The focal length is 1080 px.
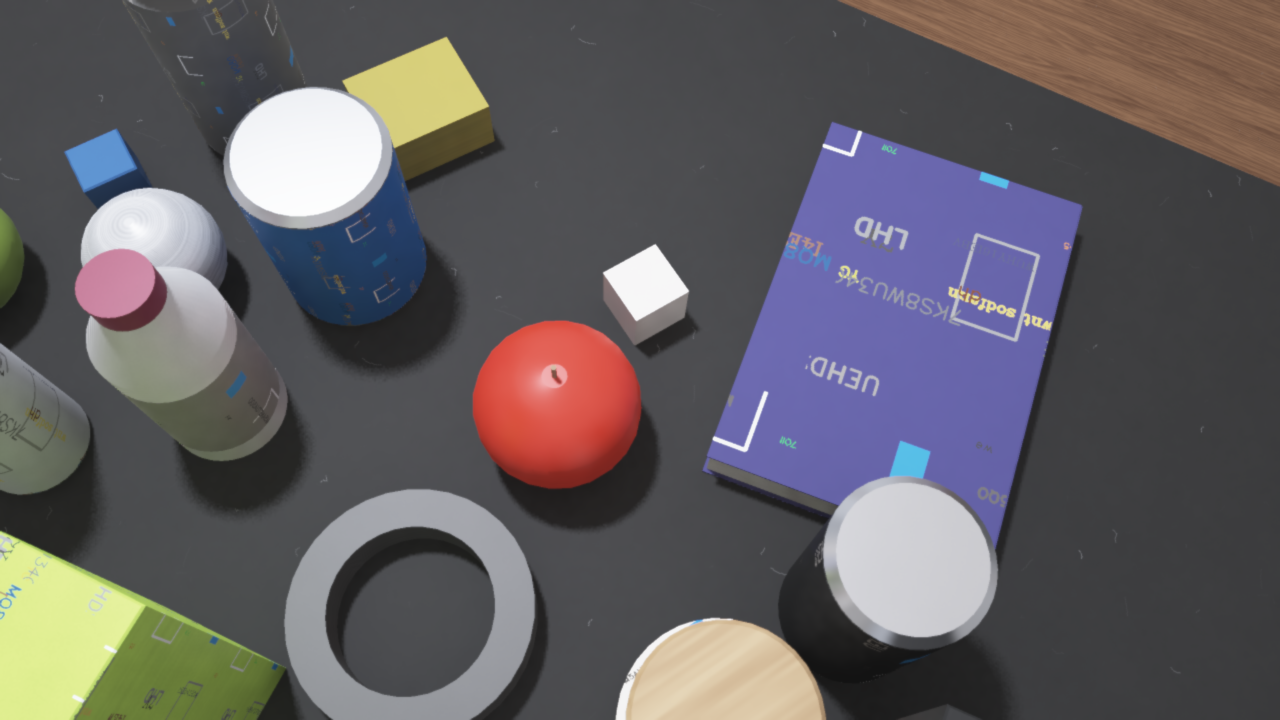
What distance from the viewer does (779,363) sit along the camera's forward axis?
0.537 metres

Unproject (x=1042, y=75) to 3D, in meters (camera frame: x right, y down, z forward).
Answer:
(0.603, -0.426, 1.619)

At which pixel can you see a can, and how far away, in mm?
(328, 203), 467 mm

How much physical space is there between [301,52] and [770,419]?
13.80 inches

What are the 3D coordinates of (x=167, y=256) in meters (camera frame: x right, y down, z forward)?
(-0.224, -0.049, 0.512)

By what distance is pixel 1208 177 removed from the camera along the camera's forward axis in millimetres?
618

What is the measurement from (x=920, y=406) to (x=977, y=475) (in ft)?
0.139

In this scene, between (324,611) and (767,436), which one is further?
(767,436)

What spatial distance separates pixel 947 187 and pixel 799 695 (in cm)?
30.0

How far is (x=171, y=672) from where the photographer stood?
38.3cm

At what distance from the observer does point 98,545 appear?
0.517m

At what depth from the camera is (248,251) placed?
0.580 metres

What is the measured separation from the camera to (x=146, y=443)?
537 mm

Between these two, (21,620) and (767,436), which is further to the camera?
(767,436)

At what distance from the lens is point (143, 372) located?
0.440 meters

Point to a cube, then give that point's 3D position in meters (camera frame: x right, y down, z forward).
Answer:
[107,168], at (-0.278, -0.100, 0.564)

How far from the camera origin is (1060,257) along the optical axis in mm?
566

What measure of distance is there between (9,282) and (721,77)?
0.395 m

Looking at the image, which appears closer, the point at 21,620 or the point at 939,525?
the point at 21,620
